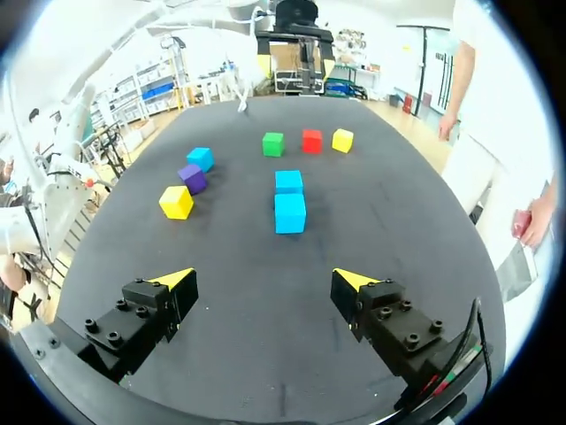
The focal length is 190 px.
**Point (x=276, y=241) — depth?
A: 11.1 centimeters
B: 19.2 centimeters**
B

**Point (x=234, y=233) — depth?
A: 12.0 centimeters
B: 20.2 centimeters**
B

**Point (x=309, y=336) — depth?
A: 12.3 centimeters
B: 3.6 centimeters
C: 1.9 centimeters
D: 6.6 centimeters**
A

